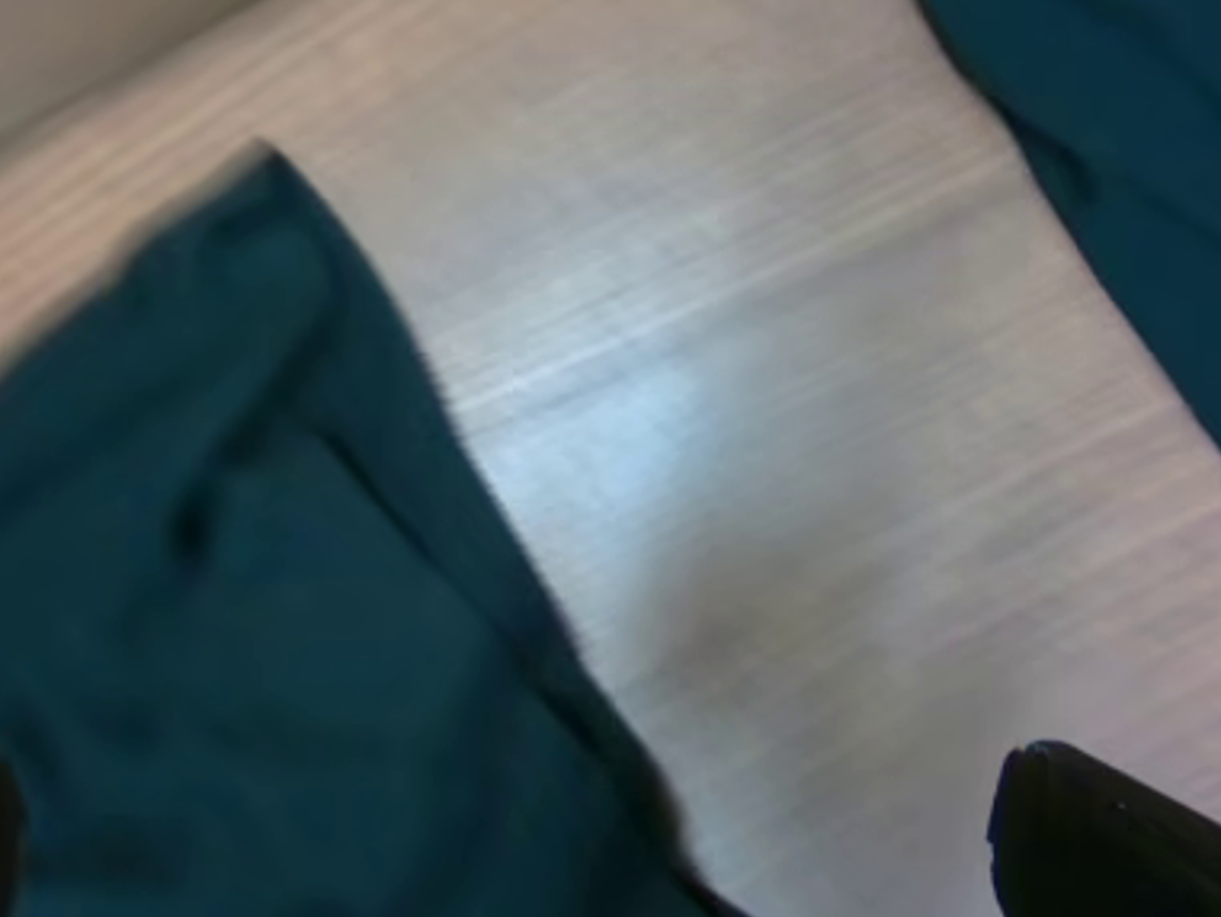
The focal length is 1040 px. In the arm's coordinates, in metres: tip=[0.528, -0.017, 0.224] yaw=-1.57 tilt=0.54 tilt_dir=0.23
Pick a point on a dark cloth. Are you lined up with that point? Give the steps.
Dark cloth: pixel (181, 578)
Spot straight below the gripper: (608, 594)
Gap right in the picture ≈ -0.136 m
Gap up in the picture ≈ 0.003 m
Picture right, in the arm's axes = (cos(yaw), sin(yaw)) = (cos(-1.57), sin(-1.57)) = (0.001, -1.000)
Picture up, in the arm's axes = (-sin(yaw), cos(yaw)) = (1.000, 0.001)
Move = gap right * picture right + gap up * picture up = -0.136 * (0.001, -1.000) + 0.003 * (1.000, 0.001) = (0.003, 0.136) m
New position = tip + move = (0.528, -0.017) + (0.003, 0.136) = (0.531, 0.119) m
Length of the move = sqrt(0.003^2 + 0.136^2) = 0.136 m
Lined up (within 0.02 m)? 0.136 >= 0.02, so no
